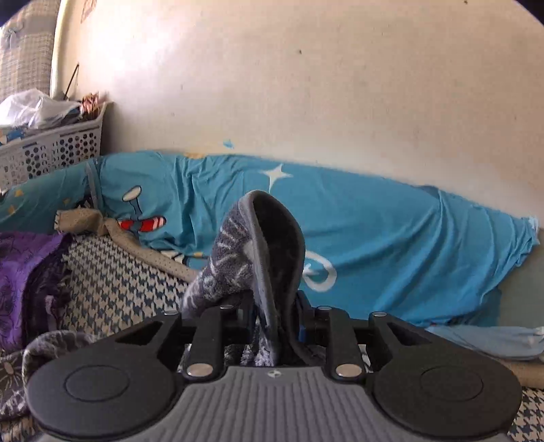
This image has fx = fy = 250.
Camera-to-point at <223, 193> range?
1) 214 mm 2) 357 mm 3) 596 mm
2)
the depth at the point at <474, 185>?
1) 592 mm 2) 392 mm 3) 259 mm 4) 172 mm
3)
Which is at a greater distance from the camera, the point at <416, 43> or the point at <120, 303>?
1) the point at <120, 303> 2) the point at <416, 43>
1)
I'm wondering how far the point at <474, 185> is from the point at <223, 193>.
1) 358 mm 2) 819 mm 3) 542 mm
1)
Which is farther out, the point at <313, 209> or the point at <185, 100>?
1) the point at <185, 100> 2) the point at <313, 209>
1)
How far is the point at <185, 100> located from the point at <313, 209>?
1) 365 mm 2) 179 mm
1)
